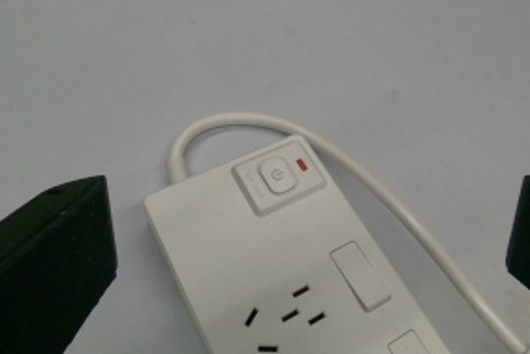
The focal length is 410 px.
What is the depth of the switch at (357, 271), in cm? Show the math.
Actual span ≈ 2.8 cm
Endpoints: (342, 248), (379, 304)
Span in pixels = √((379 - 342)² + (304 - 248)²) = 67 px
Depth = focal length · actual span / span in pixels = 410 · 2.8 / 67 = 17.1 cm
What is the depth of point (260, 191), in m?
0.19
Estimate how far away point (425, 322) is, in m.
0.17
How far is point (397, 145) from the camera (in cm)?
24.3
